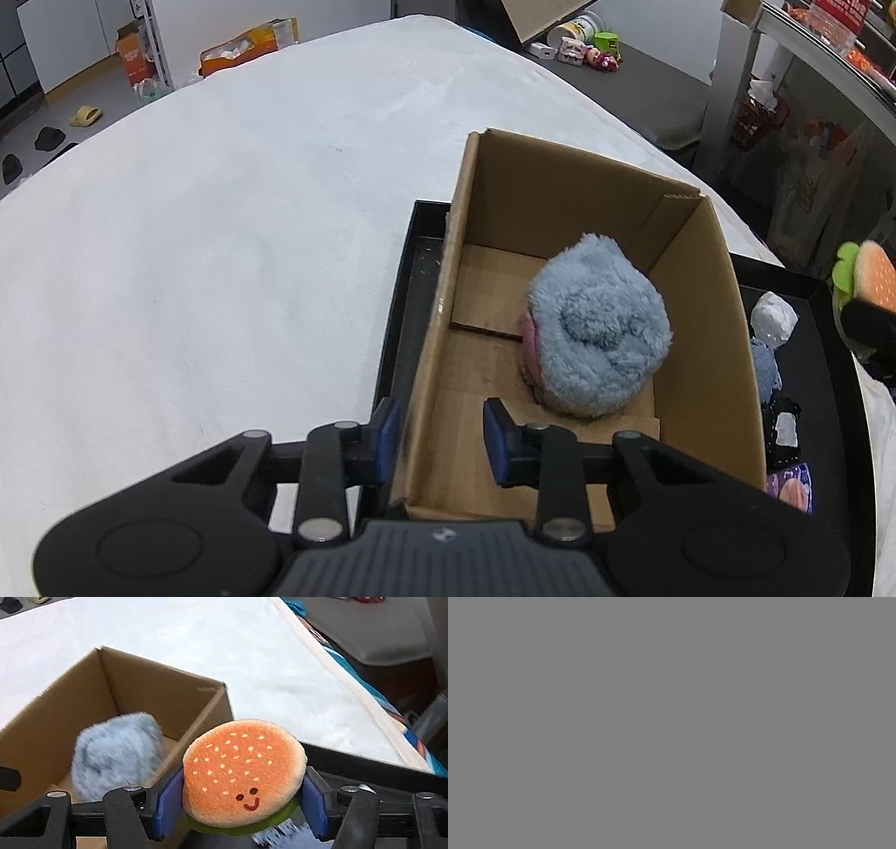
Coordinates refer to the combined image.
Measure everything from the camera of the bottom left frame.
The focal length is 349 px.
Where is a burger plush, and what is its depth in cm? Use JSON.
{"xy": [244, 778], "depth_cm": 11.5}
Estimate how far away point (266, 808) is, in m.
0.106
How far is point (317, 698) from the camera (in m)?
0.399
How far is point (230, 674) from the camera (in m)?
0.455
